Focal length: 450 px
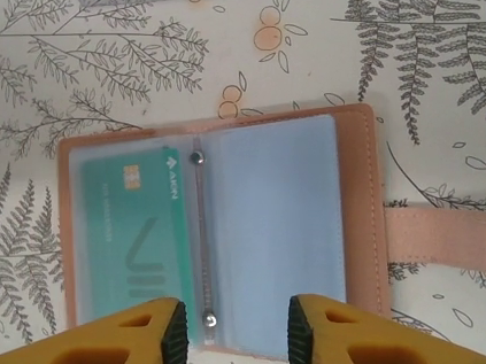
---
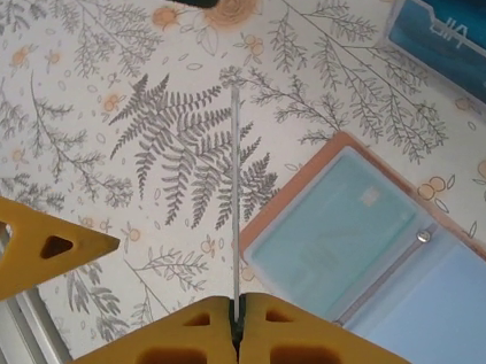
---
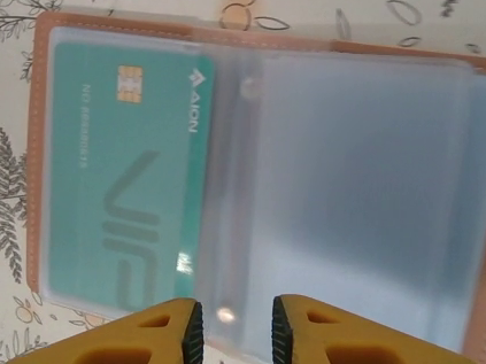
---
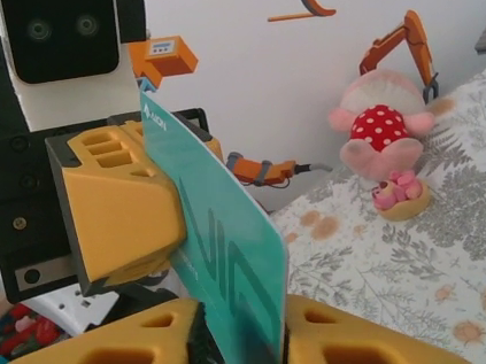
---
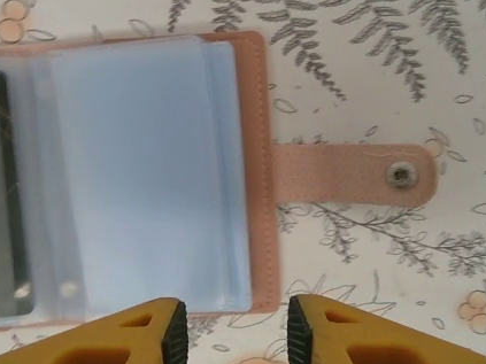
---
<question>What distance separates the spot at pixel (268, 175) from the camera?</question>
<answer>17.0 cm.</answer>
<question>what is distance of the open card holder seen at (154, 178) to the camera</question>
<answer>16.2 cm.</answer>
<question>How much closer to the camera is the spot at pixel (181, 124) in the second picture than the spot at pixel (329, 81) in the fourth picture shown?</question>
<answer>37.1 cm.</answer>
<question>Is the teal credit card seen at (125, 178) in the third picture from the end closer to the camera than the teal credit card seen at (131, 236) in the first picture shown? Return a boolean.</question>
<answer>True</answer>
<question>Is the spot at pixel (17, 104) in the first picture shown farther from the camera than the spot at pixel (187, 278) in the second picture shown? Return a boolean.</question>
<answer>False</answer>
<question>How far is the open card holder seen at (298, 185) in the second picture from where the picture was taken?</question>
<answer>29.0 cm.</answer>
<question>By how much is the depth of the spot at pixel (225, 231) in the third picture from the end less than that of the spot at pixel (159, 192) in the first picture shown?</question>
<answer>6.6 cm.</answer>
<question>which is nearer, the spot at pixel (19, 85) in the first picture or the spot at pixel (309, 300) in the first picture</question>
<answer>The spot at pixel (309, 300) in the first picture.</answer>
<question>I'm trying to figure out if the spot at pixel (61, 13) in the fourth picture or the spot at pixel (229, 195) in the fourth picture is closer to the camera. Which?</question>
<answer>The spot at pixel (229, 195) in the fourth picture.</answer>
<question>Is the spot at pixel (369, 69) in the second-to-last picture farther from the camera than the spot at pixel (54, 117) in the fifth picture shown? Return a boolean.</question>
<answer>True</answer>
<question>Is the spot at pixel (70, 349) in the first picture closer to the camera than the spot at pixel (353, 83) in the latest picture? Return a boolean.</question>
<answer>True</answer>
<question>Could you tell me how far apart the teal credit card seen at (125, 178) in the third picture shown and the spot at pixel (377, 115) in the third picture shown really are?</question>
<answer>7.9 cm.</answer>
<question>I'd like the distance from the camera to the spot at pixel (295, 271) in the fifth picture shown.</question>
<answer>17.6 cm.</answer>
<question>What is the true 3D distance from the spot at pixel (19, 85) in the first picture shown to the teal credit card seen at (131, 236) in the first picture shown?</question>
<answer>11.2 cm.</answer>
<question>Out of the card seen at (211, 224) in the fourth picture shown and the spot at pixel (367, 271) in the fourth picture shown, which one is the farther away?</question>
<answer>The spot at pixel (367, 271) in the fourth picture shown.</answer>
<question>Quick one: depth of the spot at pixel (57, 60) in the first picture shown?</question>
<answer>23.8 cm.</answer>
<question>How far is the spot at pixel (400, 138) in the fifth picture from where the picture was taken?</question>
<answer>17.1 cm.</answer>
